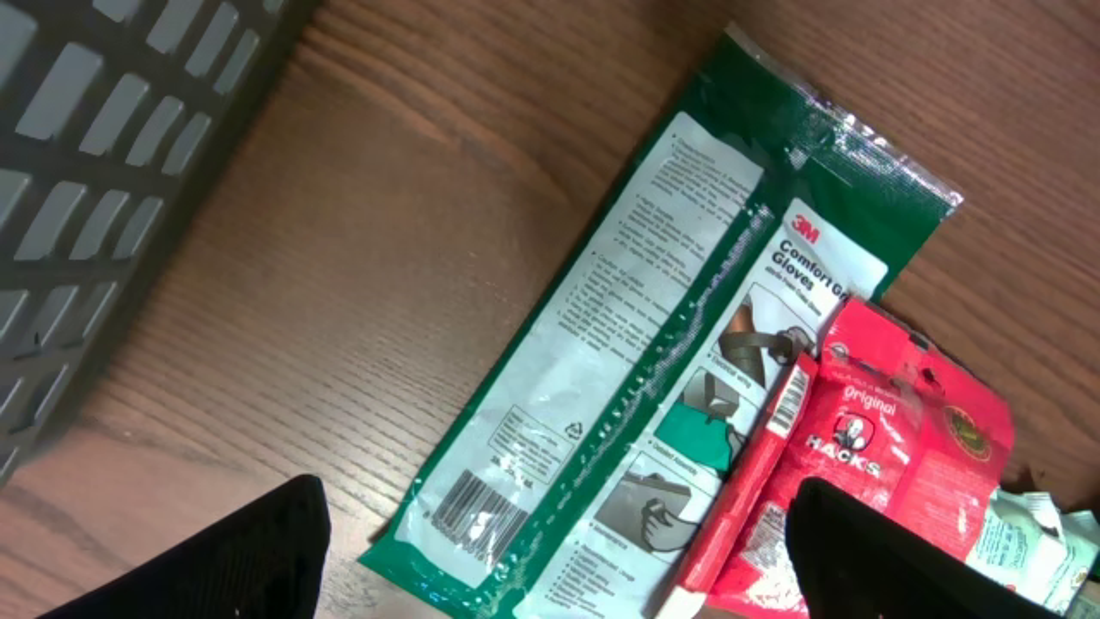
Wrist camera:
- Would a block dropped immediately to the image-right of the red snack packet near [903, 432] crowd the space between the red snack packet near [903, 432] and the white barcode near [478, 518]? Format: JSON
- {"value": "no"}
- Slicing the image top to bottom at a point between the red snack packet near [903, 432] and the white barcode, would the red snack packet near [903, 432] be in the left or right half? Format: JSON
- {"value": "right"}
